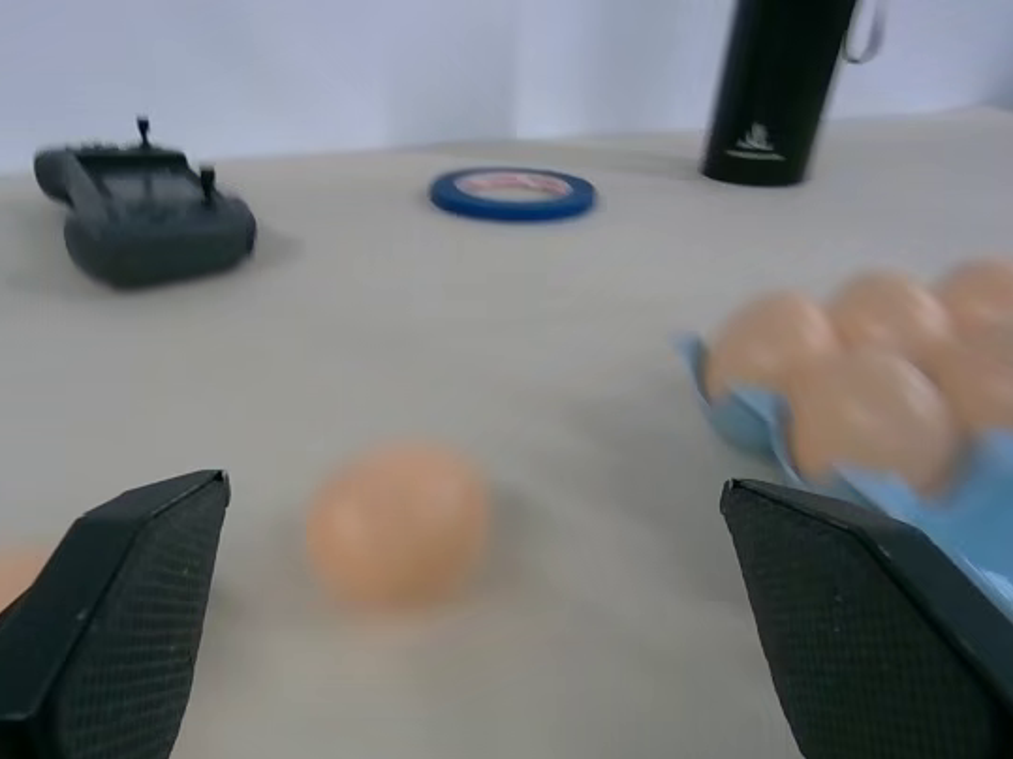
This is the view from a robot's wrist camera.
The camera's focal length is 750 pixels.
The true width of the egg near (x=779, y=333) is 0.044 meters.
